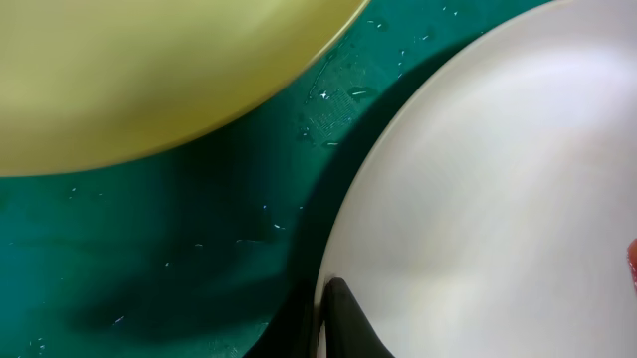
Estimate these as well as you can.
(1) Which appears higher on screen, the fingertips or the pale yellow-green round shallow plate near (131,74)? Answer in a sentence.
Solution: In the photo, the pale yellow-green round shallow plate near (131,74) appears higher than the fingertips.
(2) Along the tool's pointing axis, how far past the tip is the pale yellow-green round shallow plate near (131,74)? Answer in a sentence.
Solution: The axial distance from the jaws to the pale yellow-green round shallow plate near (131,74) is 15 millimeters.
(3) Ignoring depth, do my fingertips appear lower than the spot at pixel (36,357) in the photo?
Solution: No.
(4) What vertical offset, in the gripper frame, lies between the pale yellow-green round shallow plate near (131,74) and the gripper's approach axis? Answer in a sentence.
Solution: According to the wrist camera, the pale yellow-green round shallow plate near (131,74) sits relative to the claw's center line at 60 millimeters up.
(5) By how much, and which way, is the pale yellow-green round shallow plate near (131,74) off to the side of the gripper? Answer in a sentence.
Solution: To be in line with the pale yellow-green round shallow plate near (131,74), the fingertips should slide 48 millimeters to the left.
